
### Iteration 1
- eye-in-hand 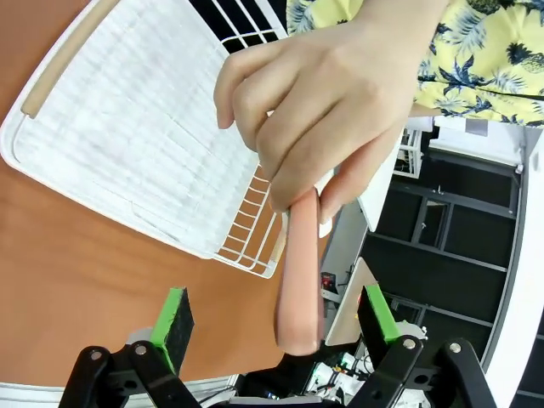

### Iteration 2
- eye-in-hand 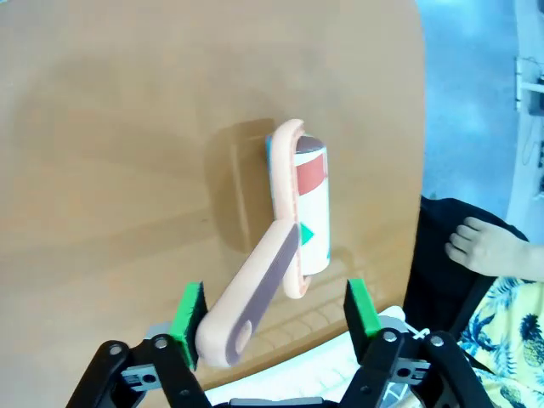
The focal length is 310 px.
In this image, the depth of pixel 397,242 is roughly 34.7 cm.
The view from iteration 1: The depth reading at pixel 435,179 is 485.9 cm.
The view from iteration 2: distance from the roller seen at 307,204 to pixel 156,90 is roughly 12.6 cm
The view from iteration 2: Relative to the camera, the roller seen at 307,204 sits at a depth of 20.6 cm.
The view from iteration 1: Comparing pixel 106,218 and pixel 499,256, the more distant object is pixel 499,256.
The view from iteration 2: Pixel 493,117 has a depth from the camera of 156.6 cm.
